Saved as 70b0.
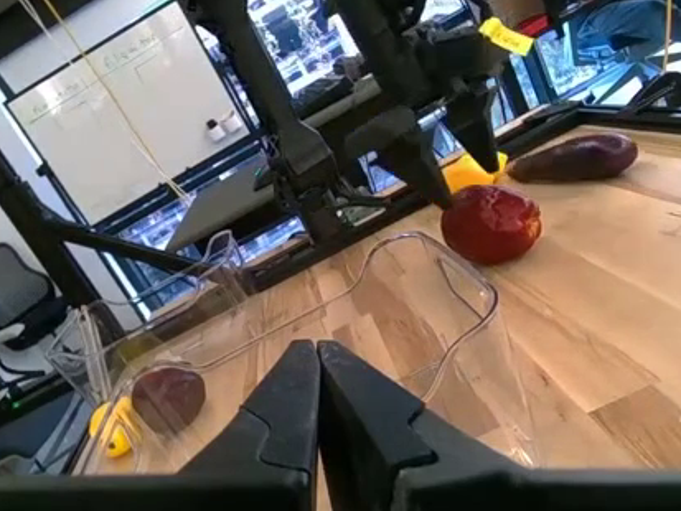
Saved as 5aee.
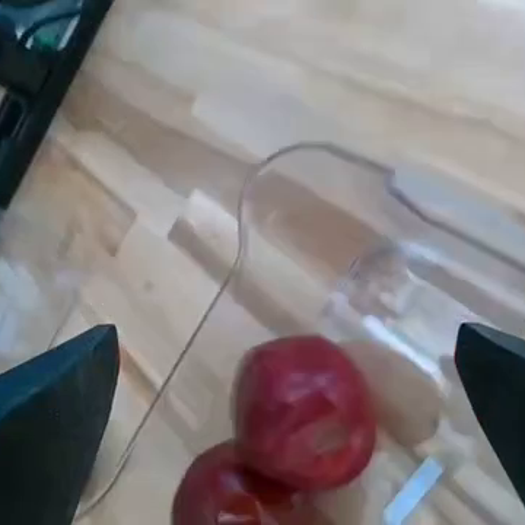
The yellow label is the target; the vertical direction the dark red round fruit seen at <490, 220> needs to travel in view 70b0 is up.
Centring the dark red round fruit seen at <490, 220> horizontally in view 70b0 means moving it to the left.
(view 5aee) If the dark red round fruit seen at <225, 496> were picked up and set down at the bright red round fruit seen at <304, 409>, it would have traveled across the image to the right.
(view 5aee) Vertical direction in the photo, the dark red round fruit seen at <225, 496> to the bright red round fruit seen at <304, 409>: up.
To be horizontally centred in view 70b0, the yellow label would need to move left.
